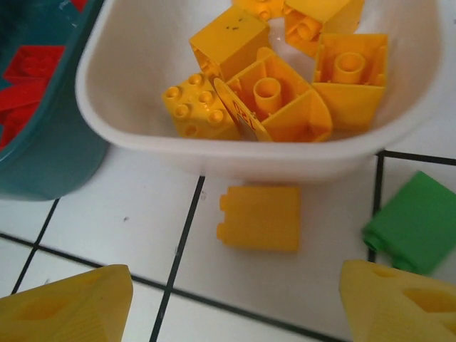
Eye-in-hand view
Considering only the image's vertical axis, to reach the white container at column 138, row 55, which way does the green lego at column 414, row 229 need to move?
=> up
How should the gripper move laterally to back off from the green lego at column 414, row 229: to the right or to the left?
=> left
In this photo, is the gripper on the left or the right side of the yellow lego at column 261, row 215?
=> left
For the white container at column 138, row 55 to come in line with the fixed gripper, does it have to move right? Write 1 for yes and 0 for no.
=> 1
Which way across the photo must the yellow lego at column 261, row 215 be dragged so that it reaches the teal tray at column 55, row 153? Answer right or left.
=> left
